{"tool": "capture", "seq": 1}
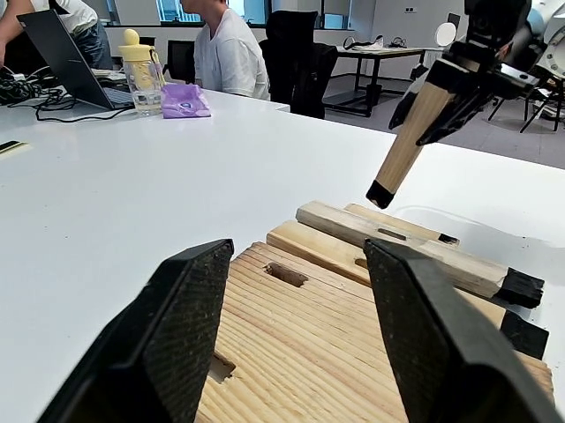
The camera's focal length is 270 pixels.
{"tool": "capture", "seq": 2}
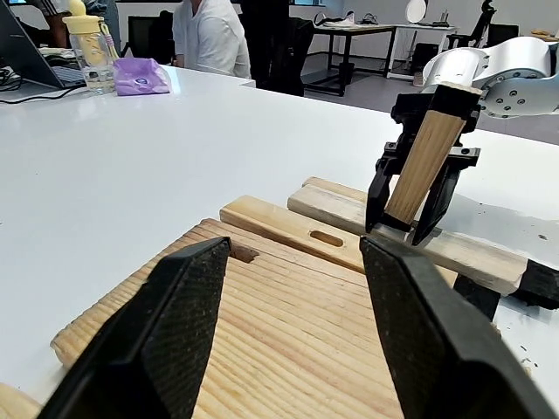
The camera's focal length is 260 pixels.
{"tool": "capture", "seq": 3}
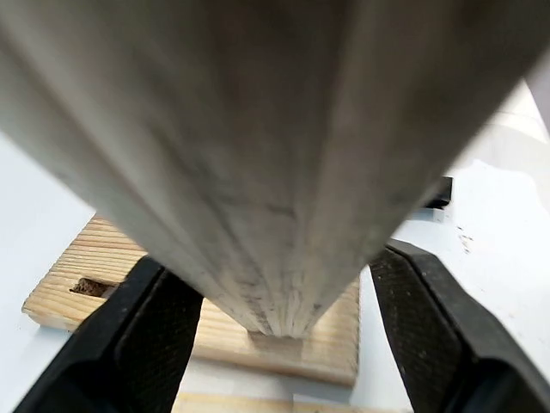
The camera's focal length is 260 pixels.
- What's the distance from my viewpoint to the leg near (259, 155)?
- 37 mm
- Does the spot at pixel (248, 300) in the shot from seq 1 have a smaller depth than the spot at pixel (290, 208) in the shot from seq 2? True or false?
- True
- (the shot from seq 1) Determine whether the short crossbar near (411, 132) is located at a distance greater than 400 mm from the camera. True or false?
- False
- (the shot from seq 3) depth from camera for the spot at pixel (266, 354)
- 146 mm
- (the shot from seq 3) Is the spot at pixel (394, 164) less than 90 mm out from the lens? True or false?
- True
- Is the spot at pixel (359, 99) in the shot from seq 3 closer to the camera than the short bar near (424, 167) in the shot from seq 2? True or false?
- True
